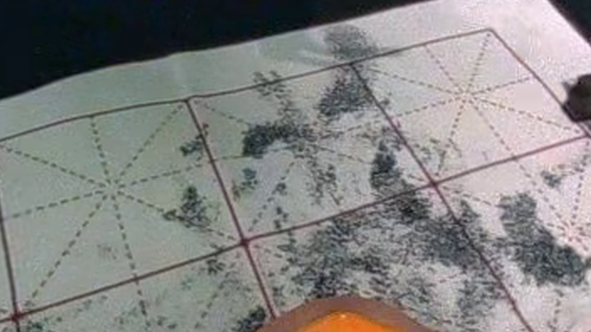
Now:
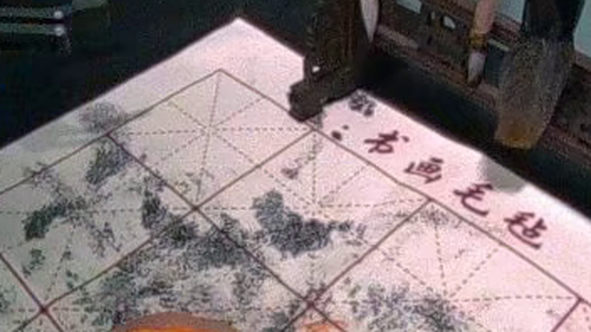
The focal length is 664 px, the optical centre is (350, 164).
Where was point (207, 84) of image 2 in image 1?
[472, 42]
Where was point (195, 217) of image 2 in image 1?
[431, 194]
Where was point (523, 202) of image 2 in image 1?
out of view
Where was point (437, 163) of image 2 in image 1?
out of view
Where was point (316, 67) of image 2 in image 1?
out of view
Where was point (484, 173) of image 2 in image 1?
out of view
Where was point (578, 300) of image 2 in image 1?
out of view
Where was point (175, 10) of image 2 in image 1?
out of view
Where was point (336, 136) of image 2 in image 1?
out of view
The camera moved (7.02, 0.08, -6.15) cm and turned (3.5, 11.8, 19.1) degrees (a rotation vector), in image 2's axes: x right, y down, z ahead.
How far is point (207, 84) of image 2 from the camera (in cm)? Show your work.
Same point in image 1: (472, 42)
Lens distortion: small
Corrected for the turn = (472, 42) rotated by (-3.5, -11.8, -19.1) degrees = (297, 74)
Disparity in x = 297 - 207 = 90 px
Pixels from centre = 297 - 350 = -53 px
Depth = (focal length · move right - pixels from centre · move ahead) / disparity = (664 · 7.02 - (-53) · (-6.15)) / 90 = (4661.28 - 325.95) / 90 = 4335.33 / 90 = 48.2 cm
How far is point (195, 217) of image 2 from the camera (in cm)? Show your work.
Same point in image 1: (431, 194)
Lens distortion: small
Corrected for the turn = (431, 194) rotated by (-3.5, -11.8, -19.1) degrees = (308, 228)
Disparity in x = 308 - 195 = 113 px
Pixels from centre = 308 - 350 = -42 px
Depth = (focal length · move right - pixels from centre · move ahead) / disparity = (664 · 7.02 - (-42) · (-6.15)) / 113 = (4661.28 - 258.3) / 113 = 4402.98 / 113 = 39.0 cm
